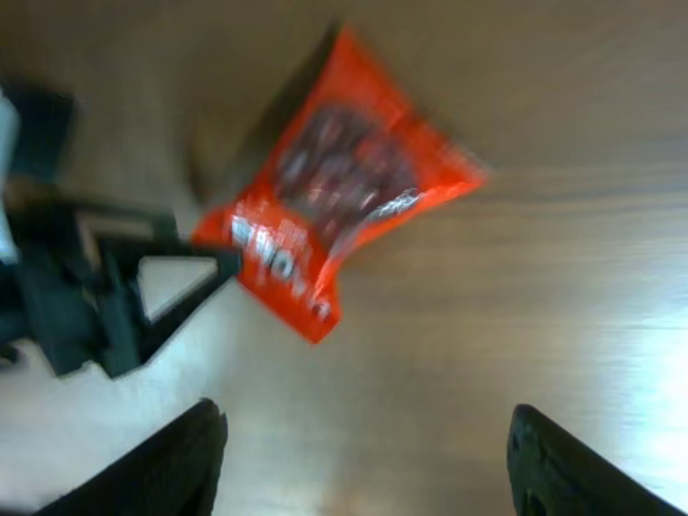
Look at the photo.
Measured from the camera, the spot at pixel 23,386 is 47.5cm away.
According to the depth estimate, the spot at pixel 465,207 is 27.6cm from the camera.
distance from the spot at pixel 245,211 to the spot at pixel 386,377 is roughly 15.3cm
